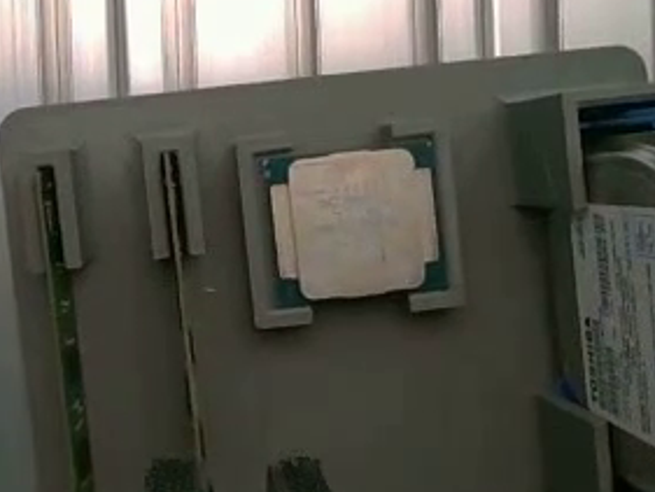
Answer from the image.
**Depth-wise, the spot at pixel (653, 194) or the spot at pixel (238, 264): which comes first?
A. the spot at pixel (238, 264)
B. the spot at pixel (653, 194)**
B

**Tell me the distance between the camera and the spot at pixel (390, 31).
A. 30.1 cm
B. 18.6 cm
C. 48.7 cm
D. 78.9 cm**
A

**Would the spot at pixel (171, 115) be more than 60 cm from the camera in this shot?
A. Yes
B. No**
B

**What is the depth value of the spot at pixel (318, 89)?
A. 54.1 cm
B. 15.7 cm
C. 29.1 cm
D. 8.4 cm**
C

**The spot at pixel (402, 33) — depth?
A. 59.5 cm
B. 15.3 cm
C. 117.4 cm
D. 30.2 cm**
D

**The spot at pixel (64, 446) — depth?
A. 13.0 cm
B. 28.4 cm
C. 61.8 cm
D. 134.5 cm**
B

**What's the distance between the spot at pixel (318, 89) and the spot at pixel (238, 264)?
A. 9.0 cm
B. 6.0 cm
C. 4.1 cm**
B

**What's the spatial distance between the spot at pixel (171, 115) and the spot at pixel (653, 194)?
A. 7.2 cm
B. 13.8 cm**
B

